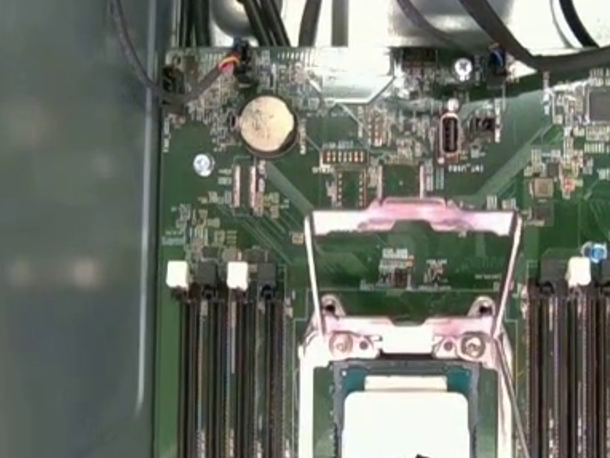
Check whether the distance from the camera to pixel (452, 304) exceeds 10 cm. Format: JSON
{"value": true}
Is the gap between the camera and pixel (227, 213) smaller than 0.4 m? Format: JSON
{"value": true}
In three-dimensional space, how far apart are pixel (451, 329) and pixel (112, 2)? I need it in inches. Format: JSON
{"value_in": 6}
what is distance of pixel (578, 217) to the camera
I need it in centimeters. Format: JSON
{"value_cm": 22}
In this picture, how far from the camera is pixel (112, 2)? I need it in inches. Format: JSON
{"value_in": 8}
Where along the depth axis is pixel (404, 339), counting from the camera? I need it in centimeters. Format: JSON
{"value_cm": 22}
